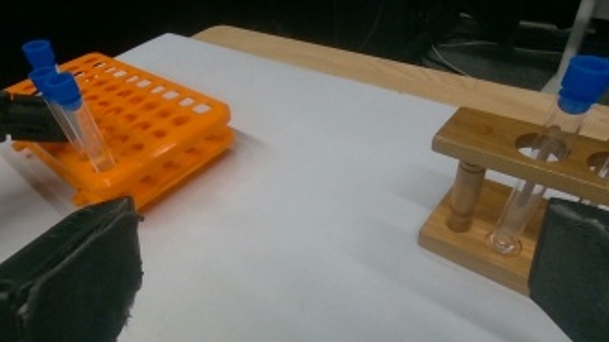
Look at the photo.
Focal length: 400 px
Prompt: nearer the camera? the orange rack at (x=167, y=132) or the blue cap at (x=591, y=73)
Response: The blue cap is in front.

Prompt: the blue cap at (x=591, y=73) how wide
Give it in centimetres.
Response: That'd be about 1.5 cm.

Prompt: Can you measure the orange rack at (x=167, y=132) to the blue cap at (x=591, y=73), in centimetres?
Response: Looks like 26.6 cm.

